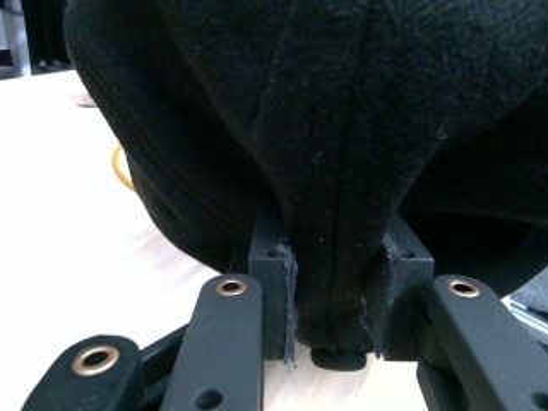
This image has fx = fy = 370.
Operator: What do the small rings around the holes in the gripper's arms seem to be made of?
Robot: Brass or copper-coloured metal
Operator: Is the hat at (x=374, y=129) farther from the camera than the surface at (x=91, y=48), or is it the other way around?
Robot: Of the hat at (x=374, y=129) and the surface at (x=91, y=48), the camera is farther from the surface at (x=91, y=48).
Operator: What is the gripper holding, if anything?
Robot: It is pinching a dark piece of cloth between its fingers.
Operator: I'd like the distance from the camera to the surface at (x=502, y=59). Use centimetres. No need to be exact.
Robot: The surface at (x=502, y=59) lies at roughly 7 cm from the camera.
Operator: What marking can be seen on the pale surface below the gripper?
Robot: Faint wood grain
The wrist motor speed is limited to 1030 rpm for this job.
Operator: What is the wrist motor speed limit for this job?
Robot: 1030 rpm
